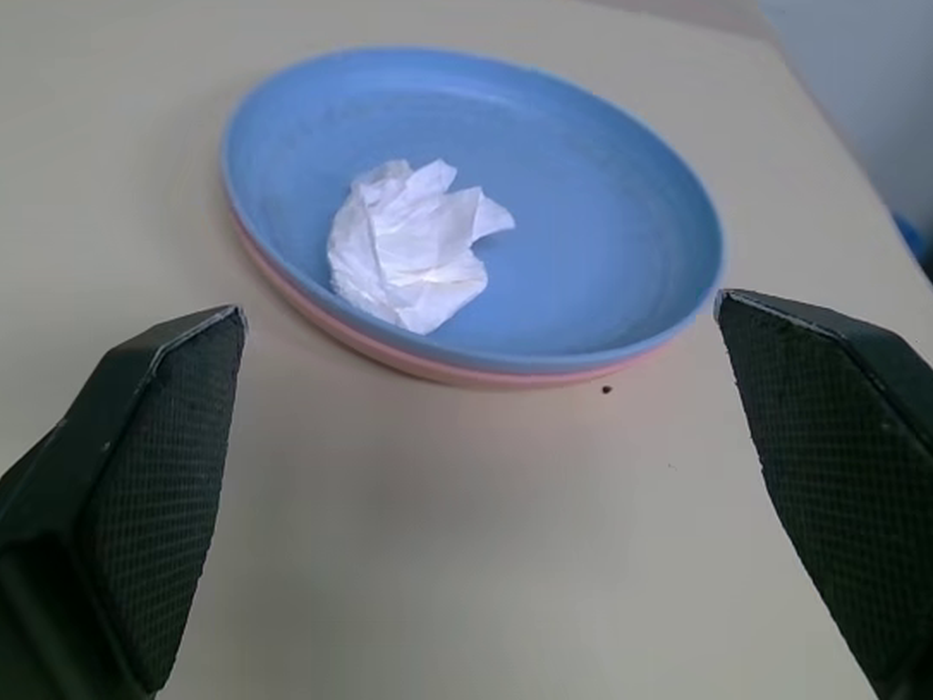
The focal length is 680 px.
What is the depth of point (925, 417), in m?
0.063
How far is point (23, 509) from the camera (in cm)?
5.7
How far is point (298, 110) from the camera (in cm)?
29.2
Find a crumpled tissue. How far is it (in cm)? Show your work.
Pixel: (413, 241)
Edges: (343, 203), (486, 281)
Apparent span = √((486 - 343)² + (281 - 203)²) = 163 px
Real span ≈ 6.0 cm
Distance = focal length · real span / apparent span = 680 · 6.0 / 163 = 25.0 cm
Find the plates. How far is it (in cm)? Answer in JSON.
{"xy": [593, 236], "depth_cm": 29.4}
